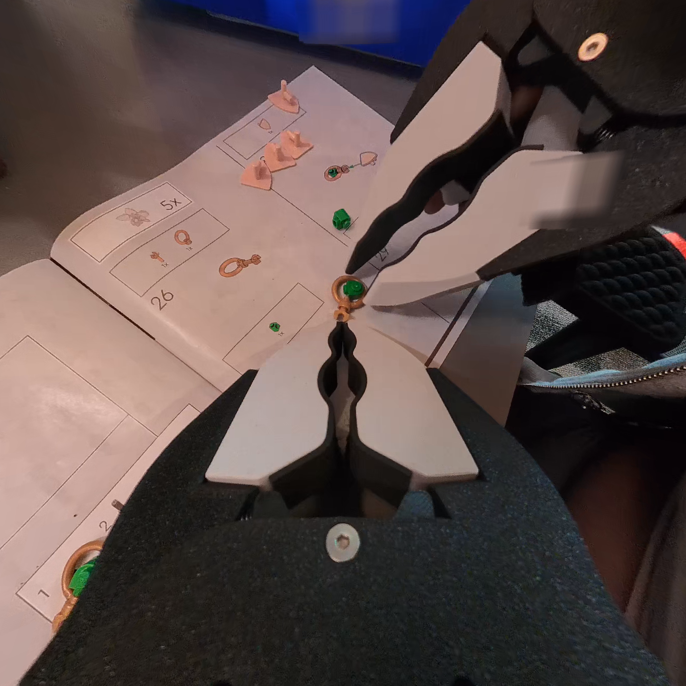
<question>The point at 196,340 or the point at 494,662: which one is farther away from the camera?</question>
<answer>the point at 196,340</answer>
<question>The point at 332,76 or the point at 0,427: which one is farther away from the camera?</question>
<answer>the point at 332,76</answer>
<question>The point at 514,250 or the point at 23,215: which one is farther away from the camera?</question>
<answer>the point at 23,215</answer>
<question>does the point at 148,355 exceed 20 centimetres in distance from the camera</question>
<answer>no</answer>
